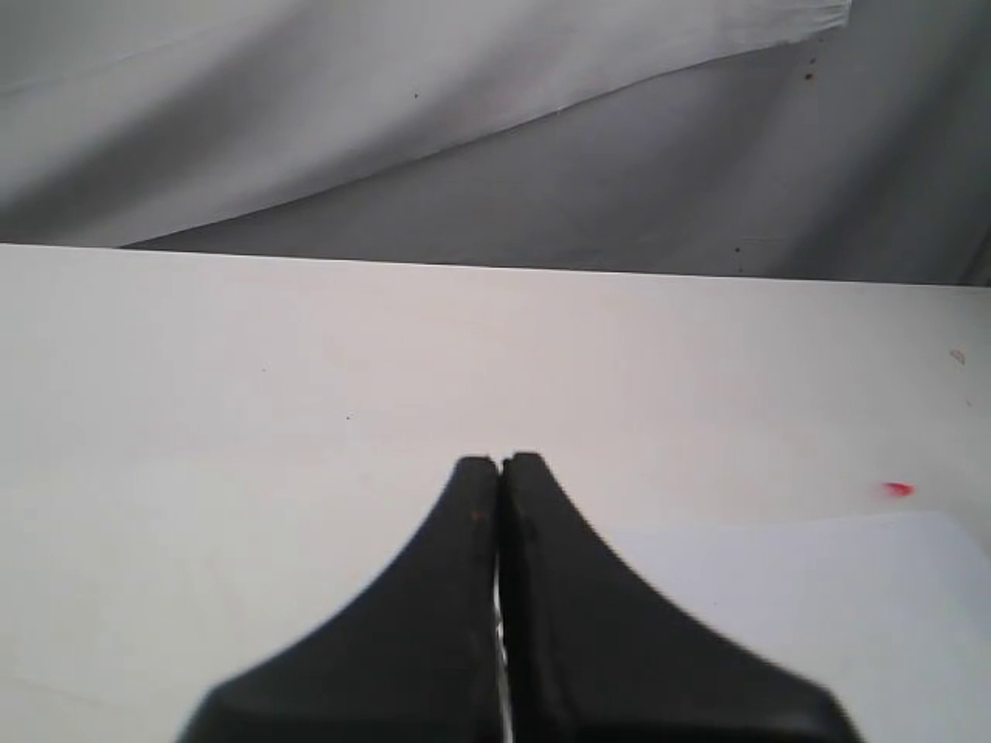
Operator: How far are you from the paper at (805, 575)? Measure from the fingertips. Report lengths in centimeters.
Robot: 38.5cm
